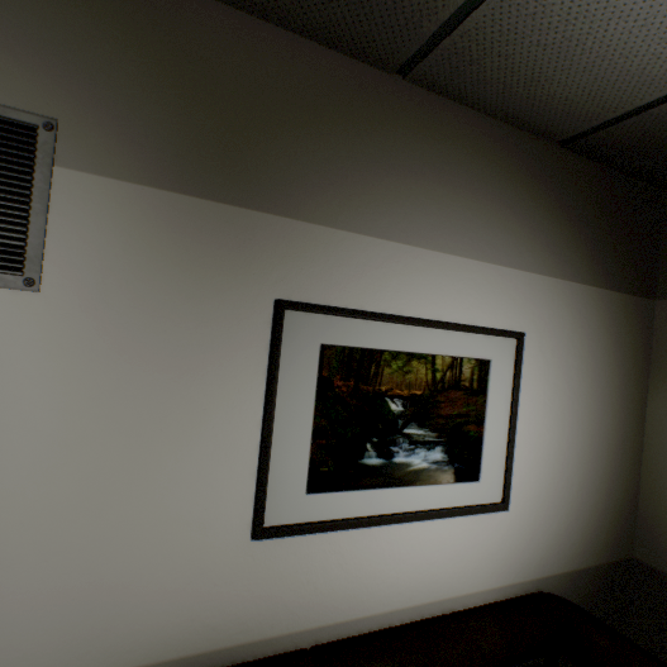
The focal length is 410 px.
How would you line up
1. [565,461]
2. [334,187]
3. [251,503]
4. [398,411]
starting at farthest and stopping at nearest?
[565,461] > [398,411] > [334,187] > [251,503]

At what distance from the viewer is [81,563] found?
1.28 m

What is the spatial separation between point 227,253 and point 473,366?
1.23 meters

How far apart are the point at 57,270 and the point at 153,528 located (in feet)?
2.93

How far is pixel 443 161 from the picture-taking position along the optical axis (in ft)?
6.01

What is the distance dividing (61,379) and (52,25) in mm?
1063

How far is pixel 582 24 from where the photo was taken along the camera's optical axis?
1.36m

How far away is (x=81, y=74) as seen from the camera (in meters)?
1.25

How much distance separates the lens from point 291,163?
1537 mm

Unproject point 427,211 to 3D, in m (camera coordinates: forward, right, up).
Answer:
(1.80, 0.42, 0.54)

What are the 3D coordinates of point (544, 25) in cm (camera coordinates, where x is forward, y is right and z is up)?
(138, 72, 104)

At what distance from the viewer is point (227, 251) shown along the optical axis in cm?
145

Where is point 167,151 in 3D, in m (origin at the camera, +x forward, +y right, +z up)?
(1.36, -0.56, 0.61)

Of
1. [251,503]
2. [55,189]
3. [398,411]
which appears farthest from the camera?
[398,411]

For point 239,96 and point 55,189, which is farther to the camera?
point 239,96

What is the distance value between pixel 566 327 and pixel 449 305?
807 mm

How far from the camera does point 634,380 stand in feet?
8.11

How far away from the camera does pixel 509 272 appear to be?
202 cm

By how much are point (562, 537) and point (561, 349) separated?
1037 millimetres

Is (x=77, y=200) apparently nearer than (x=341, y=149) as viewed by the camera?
Yes

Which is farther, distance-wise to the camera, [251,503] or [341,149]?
[341,149]

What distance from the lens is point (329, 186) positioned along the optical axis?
160cm

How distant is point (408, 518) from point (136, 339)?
1324mm
